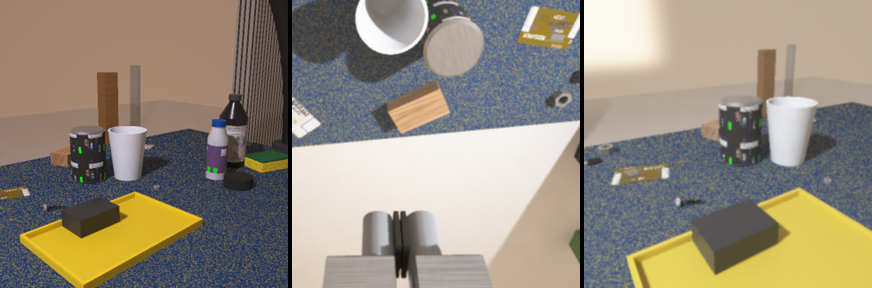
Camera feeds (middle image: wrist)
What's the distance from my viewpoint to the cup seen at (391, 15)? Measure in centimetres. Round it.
Approximately 46 cm
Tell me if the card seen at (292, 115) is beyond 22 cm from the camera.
Yes
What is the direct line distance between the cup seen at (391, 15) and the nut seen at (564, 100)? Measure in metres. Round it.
Approximately 0.34 m
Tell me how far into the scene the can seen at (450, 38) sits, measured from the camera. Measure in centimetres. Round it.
Approximately 39 cm
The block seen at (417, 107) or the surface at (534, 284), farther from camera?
The surface at (534, 284)
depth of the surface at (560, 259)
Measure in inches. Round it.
Approximately 90 in
